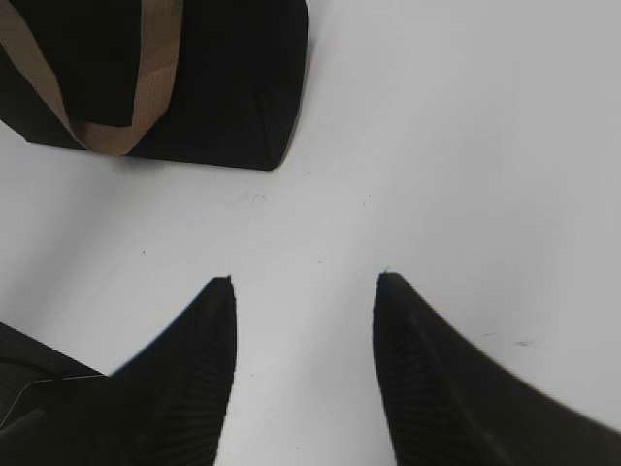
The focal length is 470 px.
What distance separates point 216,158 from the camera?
0.426 m

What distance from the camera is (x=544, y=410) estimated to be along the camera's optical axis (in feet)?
0.221

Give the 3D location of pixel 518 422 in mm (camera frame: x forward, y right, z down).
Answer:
(64, 27, 28)

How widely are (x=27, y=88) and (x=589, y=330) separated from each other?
490 mm

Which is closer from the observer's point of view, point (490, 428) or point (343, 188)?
point (490, 428)

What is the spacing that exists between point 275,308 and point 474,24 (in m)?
0.351

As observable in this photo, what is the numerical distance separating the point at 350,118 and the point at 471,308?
0.677 feet

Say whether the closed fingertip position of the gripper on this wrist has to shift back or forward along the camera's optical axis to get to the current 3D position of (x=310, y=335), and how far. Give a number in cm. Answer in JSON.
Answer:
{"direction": "forward", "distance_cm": 27.8}

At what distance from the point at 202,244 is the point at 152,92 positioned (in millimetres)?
138

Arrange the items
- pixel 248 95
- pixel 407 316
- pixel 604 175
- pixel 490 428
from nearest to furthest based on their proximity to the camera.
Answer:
pixel 490 428 → pixel 407 316 → pixel 248 95 → pixel 604 175

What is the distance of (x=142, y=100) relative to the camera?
1.179 feet

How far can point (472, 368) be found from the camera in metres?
0.079

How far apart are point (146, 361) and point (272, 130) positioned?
0.333 meters

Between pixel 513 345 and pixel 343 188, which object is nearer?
pixel 513 345

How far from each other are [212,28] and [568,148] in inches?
13.22

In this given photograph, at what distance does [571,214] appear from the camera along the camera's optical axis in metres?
0.427

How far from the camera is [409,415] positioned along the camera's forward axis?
0.301 feet

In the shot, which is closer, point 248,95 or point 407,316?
point 407,316

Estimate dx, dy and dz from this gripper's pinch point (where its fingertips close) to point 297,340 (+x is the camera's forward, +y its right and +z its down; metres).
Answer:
(0.277, -0.012, 0.079)

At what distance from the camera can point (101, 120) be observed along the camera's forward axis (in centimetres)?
39.8

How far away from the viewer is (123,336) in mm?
403

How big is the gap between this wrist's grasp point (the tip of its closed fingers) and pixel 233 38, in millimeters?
252

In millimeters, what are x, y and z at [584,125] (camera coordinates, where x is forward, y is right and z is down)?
(454, 257, -85)

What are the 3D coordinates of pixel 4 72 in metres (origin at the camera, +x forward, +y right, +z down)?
(0.363, -0.233, -0.108)

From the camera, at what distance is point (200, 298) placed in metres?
0.103

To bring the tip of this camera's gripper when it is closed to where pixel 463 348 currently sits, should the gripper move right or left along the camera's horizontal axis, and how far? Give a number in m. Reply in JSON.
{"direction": "right", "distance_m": 0.028}

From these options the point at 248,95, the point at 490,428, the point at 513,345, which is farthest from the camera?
the point at 513,345
